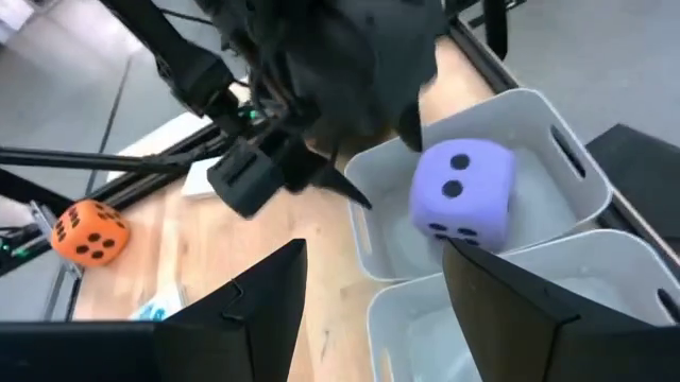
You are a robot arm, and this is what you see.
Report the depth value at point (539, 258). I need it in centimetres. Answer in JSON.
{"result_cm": 26.0}
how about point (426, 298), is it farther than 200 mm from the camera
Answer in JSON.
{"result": true}
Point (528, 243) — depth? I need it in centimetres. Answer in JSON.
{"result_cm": 31.5}
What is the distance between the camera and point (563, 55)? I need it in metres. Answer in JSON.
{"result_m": 1.366}
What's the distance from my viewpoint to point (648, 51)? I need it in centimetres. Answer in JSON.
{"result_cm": 122.8}
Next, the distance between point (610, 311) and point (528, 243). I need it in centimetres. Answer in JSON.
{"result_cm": 28.4}
